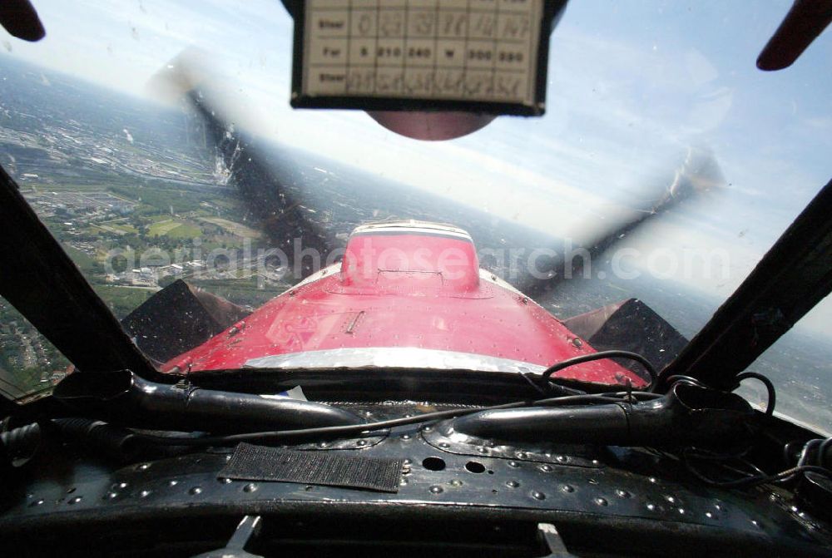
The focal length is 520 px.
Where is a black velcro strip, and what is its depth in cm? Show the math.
Pixel: (312, 468)
Edge pixels: (229, 461), (400, 475)
Size in pixels = √((400 − 229)² + (475 − 461)²) = 172 px
Actual size ≈ 17.2 cm
Depth = focal length × actual size ÷ size in pixels = 520 × 17.2 ÷ 172 = 52.0 cm
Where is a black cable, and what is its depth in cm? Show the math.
Pixel: (366, 427)
Edge pixels: (140, 437), (622, 401)
Size in pixels = √((622 − 140)² + (437 − 401)²) = 483 px
Actual size ≈ 53.9 cm
Depth = focal length × actual size ÷ size in pixels = 520 × 53.9 ÷ 483 = 58.0 cm
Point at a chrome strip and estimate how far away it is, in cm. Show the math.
Pixel: (390, 359)
Edge pixels: (250, 359), (545, 367)
Size in pixels = √((545 − 250)² + (367 − 359)²) = 295 px
Actual size ≈ 41.9 cm
Depth = focal length × actual size ÷ size in pixels = 520 × 41.9 ÷ 295 = 73.9 cm
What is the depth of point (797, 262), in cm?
52.6
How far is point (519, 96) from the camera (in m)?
0.34
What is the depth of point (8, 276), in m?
0.53
